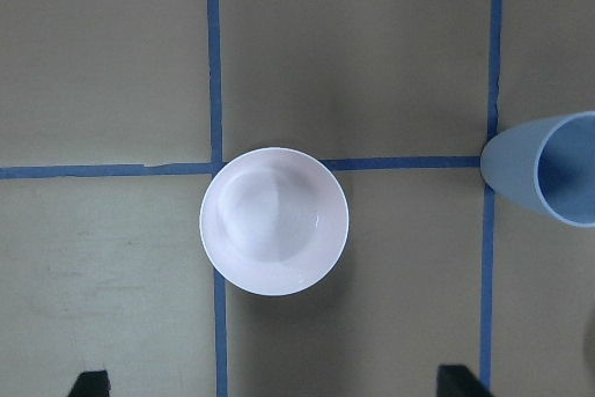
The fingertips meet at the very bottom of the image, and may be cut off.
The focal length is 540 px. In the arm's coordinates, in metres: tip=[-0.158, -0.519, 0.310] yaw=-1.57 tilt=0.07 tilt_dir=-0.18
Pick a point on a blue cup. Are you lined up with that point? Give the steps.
Blue cup: pixel (521, 162)
Spot straight below the gripper: (240, 236)
Offset right in the image ≈ 0.199 m
Offset up in the image ≈ 0.060 m
Image right, in the arm's axes = (cos(yaw), sin(yaw)) = (cos(-1.57), sin(-1.57)) = (0.001, -1.000)
Image up, in the arm's axes = (-sin(yaw), cos(yaw)) = (1.000, 0.001)
Move = offset right × image right + offset up × image up = 0.199 × (0.001, -1.000) + 0.060 × (1.000, 0.001) = (0.060, -0.199) m
New position = tip + move = (-0.158, -0.519) + (0.060, -0.199) = (-0.098, -0.718) m
Distance to move = √(0.060² + (-0.199)²) = 0.208 m
Lined up (within 0.02 m)? 0.208 ≥ 0.02, so no
